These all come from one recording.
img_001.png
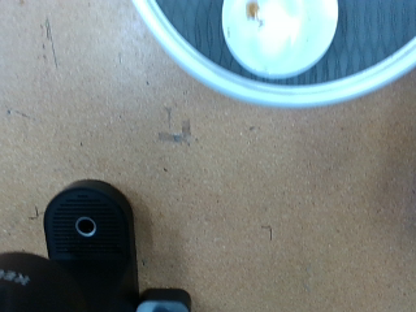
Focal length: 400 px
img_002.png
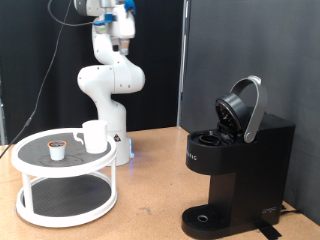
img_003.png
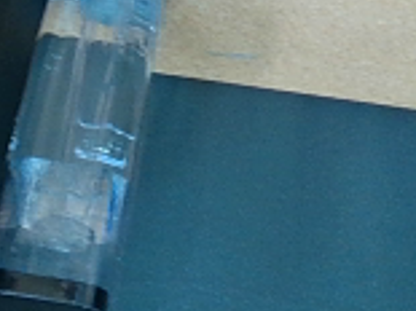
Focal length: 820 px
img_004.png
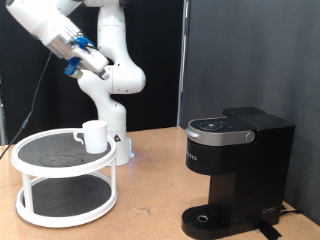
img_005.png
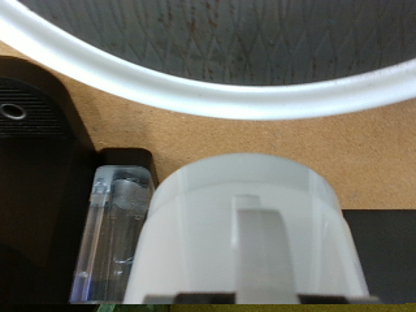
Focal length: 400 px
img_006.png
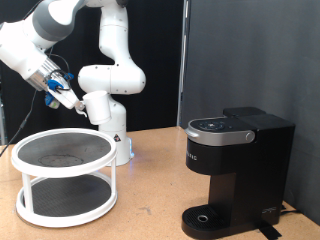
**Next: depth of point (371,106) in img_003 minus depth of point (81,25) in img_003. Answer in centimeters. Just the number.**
22.4

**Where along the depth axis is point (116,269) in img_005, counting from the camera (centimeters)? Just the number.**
49.5

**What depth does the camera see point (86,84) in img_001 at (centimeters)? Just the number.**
52.9

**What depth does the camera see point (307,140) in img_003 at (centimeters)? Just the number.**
74.2

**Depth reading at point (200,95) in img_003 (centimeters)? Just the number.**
75.3

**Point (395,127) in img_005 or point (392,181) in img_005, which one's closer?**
point (395,127) in img_005

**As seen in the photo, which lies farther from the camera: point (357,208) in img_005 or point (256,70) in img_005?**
point (357,208) in img_005

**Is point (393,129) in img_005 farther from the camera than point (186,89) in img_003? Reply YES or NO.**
NO

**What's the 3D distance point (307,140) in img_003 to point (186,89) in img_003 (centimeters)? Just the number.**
11.8

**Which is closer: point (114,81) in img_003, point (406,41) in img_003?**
point (114,81) in img_003

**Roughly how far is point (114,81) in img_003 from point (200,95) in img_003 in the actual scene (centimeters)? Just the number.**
23.7

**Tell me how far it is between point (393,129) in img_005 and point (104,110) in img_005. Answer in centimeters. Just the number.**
37.5

